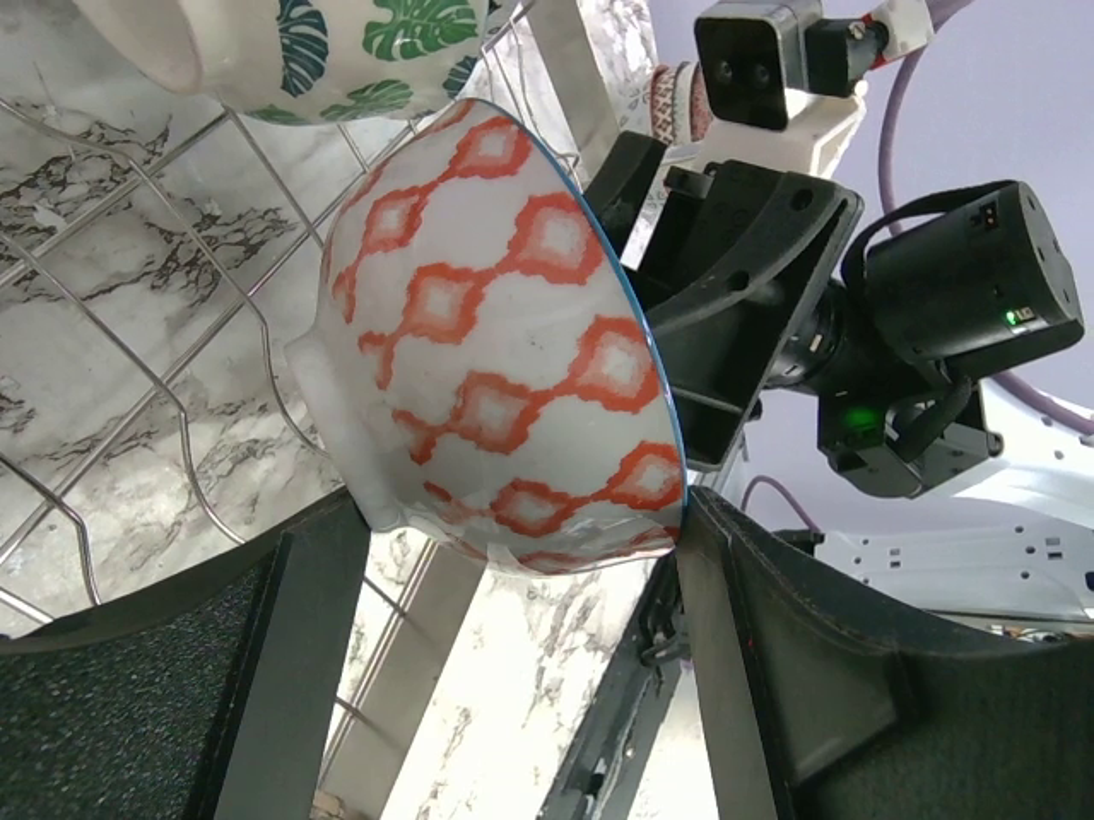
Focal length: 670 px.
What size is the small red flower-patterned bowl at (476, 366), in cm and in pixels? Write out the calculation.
Physical size: about 8.8 cm
Edge pixels: (386, 160), (568, 571)
Size in the image = sqrt((568 - 386)^2 + (571 - 160)^2) = 449 px
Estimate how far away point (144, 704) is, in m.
0.07
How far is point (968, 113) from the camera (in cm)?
63.5
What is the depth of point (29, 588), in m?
0.19
